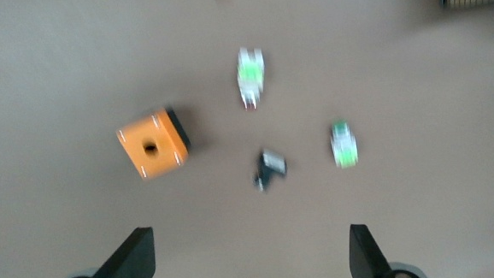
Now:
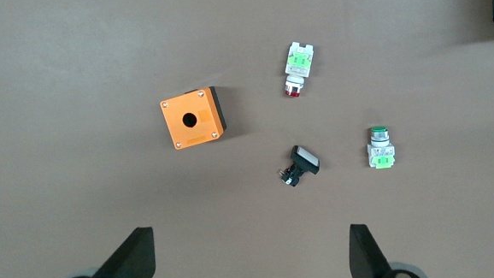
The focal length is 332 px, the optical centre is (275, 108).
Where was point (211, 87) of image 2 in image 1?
[168, 108]
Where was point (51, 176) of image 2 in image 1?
[26, 214]
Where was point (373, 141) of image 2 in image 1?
[335, 137]
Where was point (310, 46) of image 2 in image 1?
[259, 53]
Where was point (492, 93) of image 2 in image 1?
[445, 75]
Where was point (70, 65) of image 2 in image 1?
[19, 105]
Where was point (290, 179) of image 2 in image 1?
[261, 183]
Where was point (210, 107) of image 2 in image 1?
[169, 133]
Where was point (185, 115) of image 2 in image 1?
[145, 144]
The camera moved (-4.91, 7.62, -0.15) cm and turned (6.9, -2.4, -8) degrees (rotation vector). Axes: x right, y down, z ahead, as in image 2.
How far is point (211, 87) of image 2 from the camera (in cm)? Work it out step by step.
Match in image 1: (168, 108)
Lens distortion: small
Without the rotation = (168, 108) rotated by (-6.9, 2.4, 8) degrees = (181, 134)
Disparity in y = 134 - 87 = 47 px
Pixels from centre = 134 - 108 = 26 px
Depth = (focal length * move down - pixels from centre * move ahead) / disparity = (332 * 7.62 - 26 * (-0.15)) / 47 = (2529.84 - (-3.9)) / 47 = 2533.74 / 47 = 53.9 cm
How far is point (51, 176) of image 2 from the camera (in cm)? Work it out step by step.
Match in image 1: (26, 214)
Lens distortion: small
Without the rotation = (26, 214) rotated by (-6.9, 2.4, 8) degrees = (23, 220)
Disparity in y = 220 - 176 = 44 px
Pixels from centre = 220 - 108 = 112 px
Depth = (focal length * move down - pixels from centre * move ahead) / disparity = (332 * 7.62 - 112 * (-0.15)) / 44 = (2529.84 - (-16.8)) / 44 = 2546.64 / 44 = 57.9 cm
